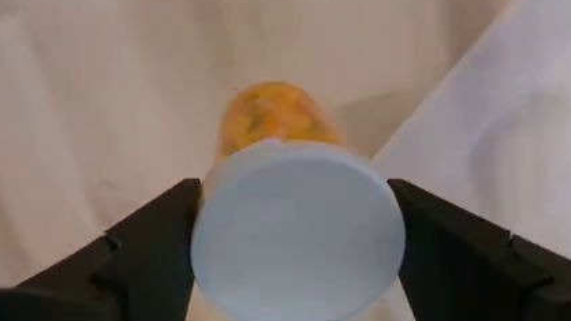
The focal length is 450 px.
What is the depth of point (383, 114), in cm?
25.0
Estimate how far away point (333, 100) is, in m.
0.243
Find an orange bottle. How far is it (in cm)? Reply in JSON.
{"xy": [291, 223], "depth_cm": 9.5}
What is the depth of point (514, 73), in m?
0.253
